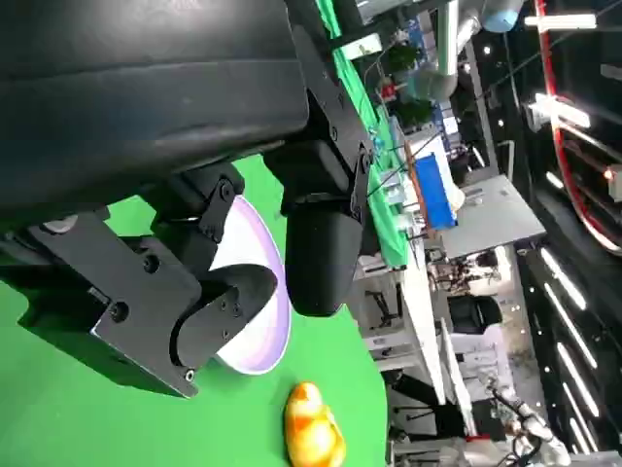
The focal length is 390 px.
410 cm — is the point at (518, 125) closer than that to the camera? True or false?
false
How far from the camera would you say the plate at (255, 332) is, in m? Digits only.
0.422
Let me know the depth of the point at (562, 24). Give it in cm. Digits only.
402.9
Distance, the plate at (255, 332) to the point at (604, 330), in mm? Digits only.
5673
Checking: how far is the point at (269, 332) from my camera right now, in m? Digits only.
0.440
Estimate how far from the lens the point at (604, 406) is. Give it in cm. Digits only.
445.2
